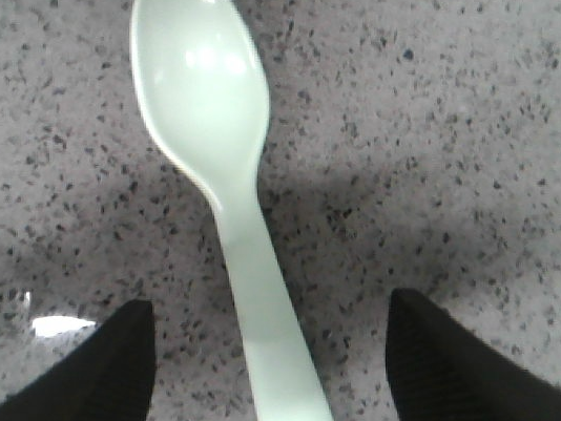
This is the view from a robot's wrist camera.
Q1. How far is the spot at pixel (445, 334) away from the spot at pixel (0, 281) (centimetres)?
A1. It's about 10.5 cm.

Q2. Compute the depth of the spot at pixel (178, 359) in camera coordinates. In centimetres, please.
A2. The depth is 13.6 cm.

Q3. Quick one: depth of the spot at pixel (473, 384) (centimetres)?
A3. That's 8.1 cm.

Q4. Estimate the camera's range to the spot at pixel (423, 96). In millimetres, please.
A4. Roughly 135 mm from the viewpoint.

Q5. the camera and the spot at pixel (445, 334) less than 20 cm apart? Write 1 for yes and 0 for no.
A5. 1

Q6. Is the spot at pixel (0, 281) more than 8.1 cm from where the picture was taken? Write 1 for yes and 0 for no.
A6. 1

